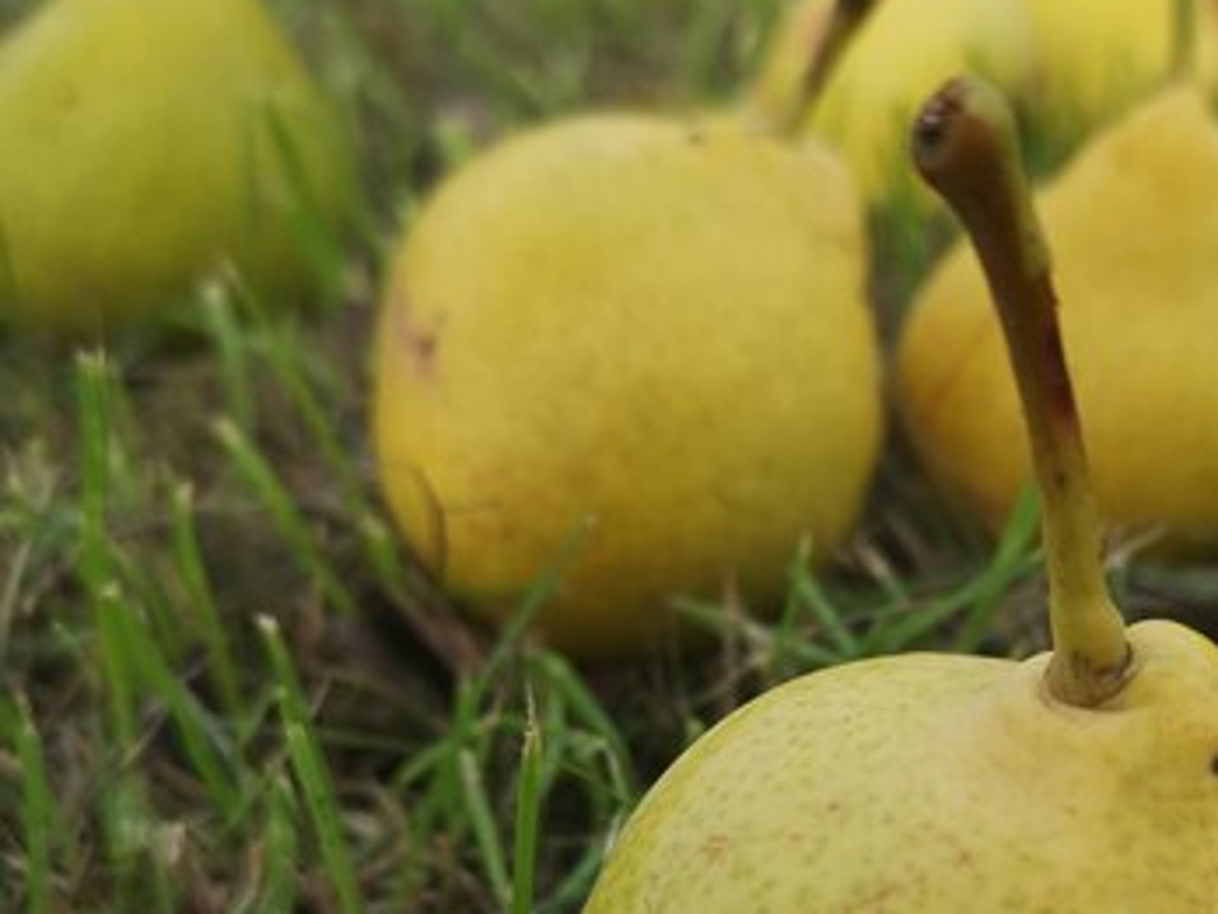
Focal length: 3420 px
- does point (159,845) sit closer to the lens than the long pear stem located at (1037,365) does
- no
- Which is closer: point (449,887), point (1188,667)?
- point (1188,667)
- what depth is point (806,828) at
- 28.7 cm
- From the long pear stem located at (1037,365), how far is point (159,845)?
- 13.6 cm
